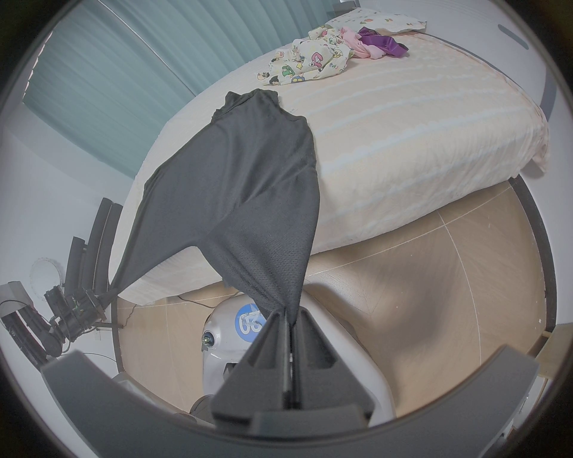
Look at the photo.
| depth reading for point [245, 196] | 8.1 inches. |
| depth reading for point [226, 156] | 11.5 inches. |
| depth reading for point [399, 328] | 15.6 inches. |
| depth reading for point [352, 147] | 7.7 inches. |
